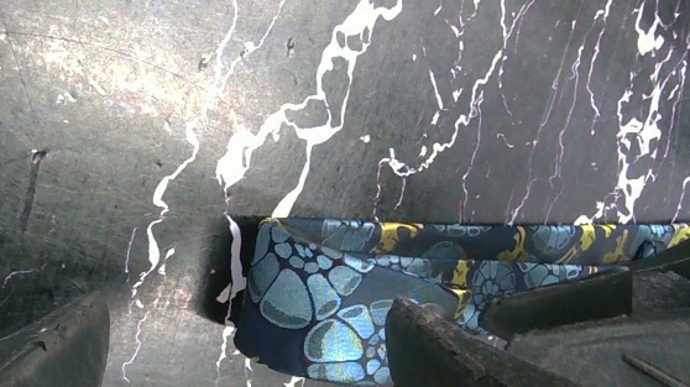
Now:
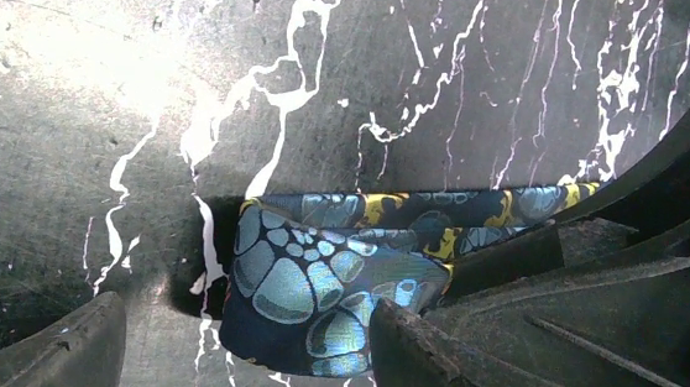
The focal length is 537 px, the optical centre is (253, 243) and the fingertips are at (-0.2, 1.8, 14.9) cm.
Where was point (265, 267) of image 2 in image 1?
[271, 276]
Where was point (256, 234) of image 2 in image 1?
[266, 247]
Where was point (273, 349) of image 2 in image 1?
[276, 351]
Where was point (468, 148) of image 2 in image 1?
[483, 185]
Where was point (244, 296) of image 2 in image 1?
[253, 302]
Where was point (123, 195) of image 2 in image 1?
[163, 211]
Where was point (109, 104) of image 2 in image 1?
[157, 131]
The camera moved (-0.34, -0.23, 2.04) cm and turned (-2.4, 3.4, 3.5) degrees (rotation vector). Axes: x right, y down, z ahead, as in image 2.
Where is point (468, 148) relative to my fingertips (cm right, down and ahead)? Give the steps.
Same point in image 1: (483, 185)
Lens distortion: small
With the camera's turn undone = (483, 185) rotated by (2.4, -3.4, -3.5) degrees = (443, 151)
Shift in x = 443 - 468 = -25 px
Pixels from centre = 443 - 253 = 190 px
Depth = (focal length * move right - pixels from centre * move ahead) / shift = (537 * (-0.34) - 190 * 2.04) / (-25) = (-182.58 - 387.6) / (-25) = -570.18 / (-25) = 22.8 cm
Right of the camera = (x - centre x) * depth / focal length = (468 - 253) * 22.8 / 537 = 9.1 cm
Down from the camera = (y - centre y) * depth / focal length = (148 - 243) * 22.8 / 537 = -4.0 cm
Offset = (right, down, depth) - fingertips = (9.1, -4.0, 22.8) - (-0.2, 1.8, 14.9) = (9.3, -5.8, 7.9) cm
Between the fingers? no
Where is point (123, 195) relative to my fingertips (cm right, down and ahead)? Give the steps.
Same point in image 1: (163, 211)
Lens distortion: small
With the camera's turn undone = (163, 211) rotated by (2.4, -3.4, -3.5) degrees = (127, 194)
Shift in x = 127 - 123 = 4 px, too small to triangulate
Depth ~ 15.6 cm
Right of the camera = (x - centre x) * depth / focal length = (123 - 253) * 15.6 / 537 = -3.8 cm
Down from the camera = (y - centre y) * depth / focal length = (195 - 243) * 15.6 / 537 = -1.4 cm
Offset = (right, down, depth) - fingertips = (-3.8, -1.4, 15.6) - (-0.2, 1.8, 14.9) = (-3.6, -3.2, 0.7) cm
Between the fingers? no
